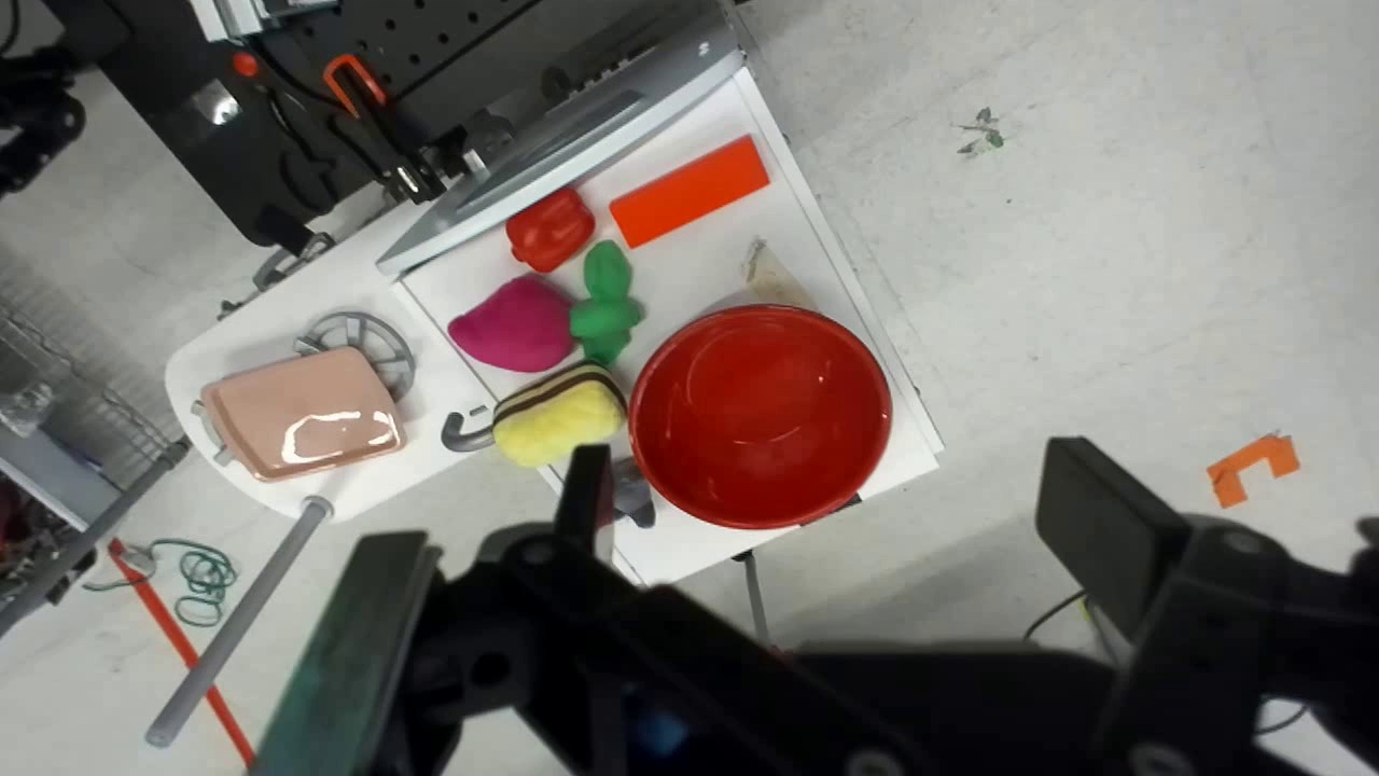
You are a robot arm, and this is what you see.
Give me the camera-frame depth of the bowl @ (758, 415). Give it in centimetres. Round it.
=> 54 cm.
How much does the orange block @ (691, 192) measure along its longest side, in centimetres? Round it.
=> 9 cm.
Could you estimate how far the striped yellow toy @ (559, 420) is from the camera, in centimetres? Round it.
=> 49 cm.
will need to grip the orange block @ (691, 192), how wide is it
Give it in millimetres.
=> 31 mm.
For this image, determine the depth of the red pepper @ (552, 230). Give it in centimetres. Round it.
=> 44 cm.
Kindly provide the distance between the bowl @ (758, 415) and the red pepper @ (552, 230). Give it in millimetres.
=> 190 mm.
